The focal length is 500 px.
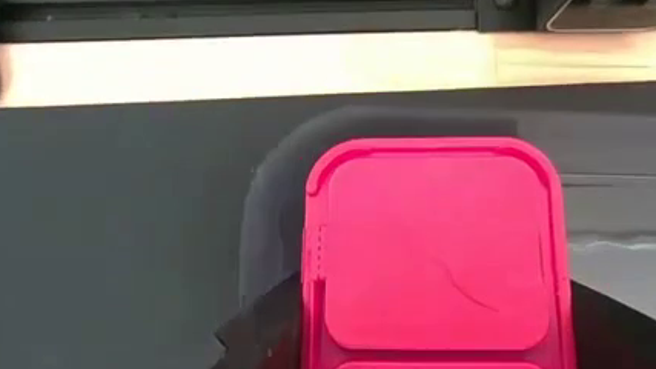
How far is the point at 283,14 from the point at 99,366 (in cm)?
13.7

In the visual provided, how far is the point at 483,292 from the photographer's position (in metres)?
0.080

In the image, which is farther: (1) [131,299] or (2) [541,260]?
(1) [131,299]

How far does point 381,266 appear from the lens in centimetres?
8.4

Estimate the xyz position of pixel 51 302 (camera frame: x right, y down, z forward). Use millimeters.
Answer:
(-94, 40, 178)

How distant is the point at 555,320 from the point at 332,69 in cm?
11.9

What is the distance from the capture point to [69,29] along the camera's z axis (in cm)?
17.7

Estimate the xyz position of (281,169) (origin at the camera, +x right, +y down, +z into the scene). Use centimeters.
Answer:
(-1.5, -0.5, 17.4)

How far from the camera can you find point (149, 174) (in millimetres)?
177

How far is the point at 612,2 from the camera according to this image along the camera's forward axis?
5.63 inches

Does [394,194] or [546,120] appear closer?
[394,194]

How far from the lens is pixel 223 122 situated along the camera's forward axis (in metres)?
0.176

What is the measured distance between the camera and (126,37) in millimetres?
176

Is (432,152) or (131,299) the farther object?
(131,299)

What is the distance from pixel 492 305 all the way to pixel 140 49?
14.8 cm

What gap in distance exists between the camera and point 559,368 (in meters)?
0.076

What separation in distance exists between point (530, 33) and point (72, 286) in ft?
0.597

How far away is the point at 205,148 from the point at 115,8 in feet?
0.180

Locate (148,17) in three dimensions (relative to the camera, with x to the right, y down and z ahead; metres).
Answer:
(-0.060, -0.056, 0.176)

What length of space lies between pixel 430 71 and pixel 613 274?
9.8 cm

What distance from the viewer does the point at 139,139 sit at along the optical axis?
177 millimetres
